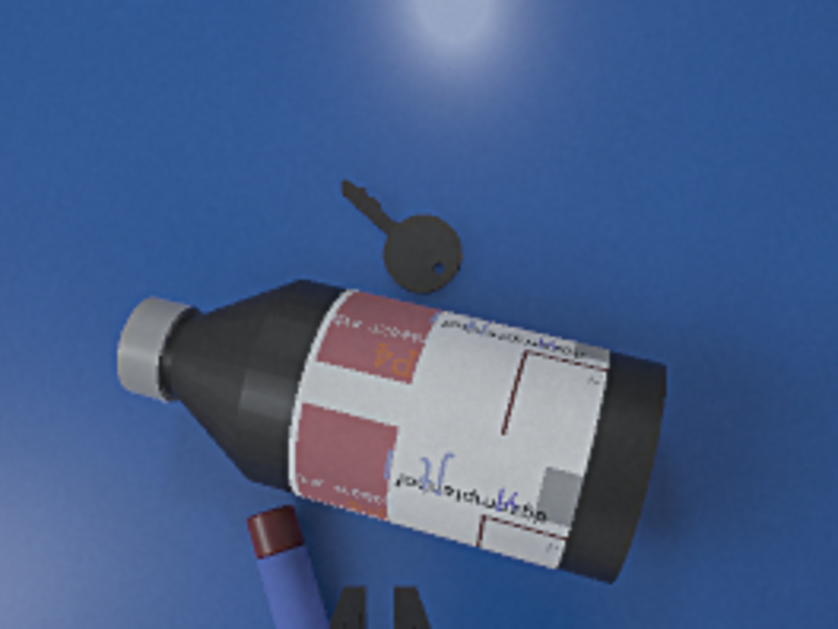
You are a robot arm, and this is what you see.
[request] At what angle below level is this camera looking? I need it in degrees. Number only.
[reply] 77
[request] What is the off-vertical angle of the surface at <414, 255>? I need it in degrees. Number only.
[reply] 90
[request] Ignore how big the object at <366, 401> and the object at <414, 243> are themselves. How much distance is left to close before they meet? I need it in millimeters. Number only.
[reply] 18
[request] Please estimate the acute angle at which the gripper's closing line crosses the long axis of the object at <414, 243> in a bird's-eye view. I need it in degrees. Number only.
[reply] 26
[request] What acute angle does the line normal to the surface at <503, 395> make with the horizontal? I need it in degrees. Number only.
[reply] 71
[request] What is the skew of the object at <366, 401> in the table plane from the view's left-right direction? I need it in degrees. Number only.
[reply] 15
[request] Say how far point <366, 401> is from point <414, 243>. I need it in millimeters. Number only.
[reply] 82
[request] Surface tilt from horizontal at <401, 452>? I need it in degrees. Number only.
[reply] 20
